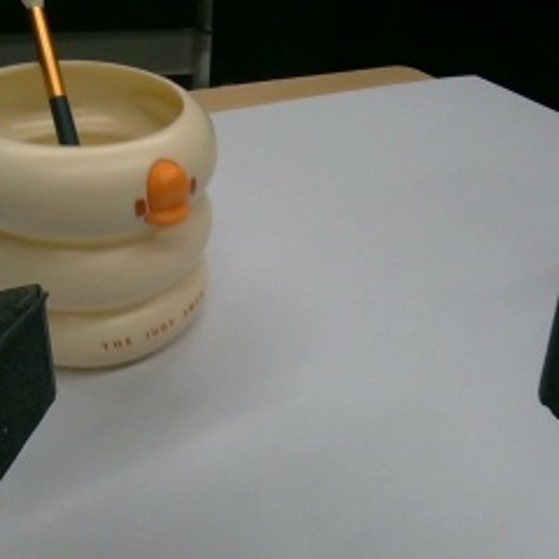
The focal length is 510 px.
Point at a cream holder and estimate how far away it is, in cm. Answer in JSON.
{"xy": [85, 217], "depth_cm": 15.9}
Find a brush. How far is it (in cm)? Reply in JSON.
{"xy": [66, 133], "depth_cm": 19.9}
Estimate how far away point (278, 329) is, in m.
0.244
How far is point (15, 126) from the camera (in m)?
0.202
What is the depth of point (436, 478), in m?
0.192
